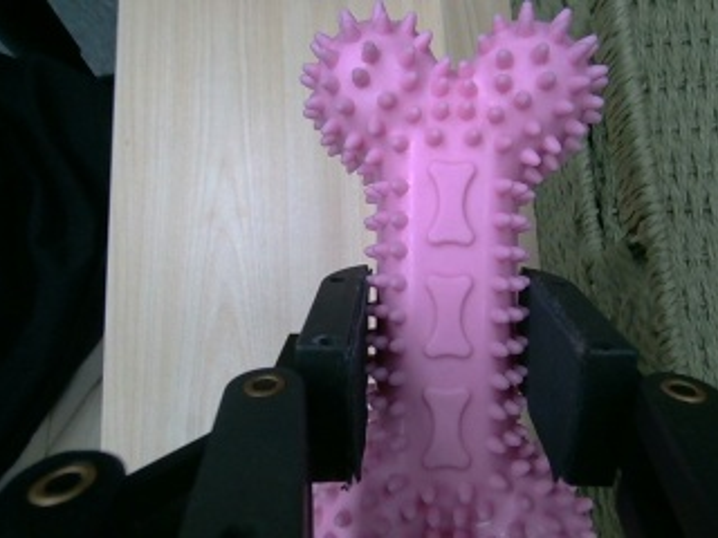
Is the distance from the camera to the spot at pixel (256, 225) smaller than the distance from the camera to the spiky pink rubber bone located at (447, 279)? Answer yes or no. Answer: No
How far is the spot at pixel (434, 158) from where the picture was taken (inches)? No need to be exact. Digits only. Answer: 3
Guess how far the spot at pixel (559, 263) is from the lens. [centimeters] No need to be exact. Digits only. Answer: 23
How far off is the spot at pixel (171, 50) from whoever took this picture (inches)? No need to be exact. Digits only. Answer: 12
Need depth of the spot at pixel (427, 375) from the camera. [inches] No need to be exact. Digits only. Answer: 3
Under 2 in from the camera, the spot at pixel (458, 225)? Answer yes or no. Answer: No
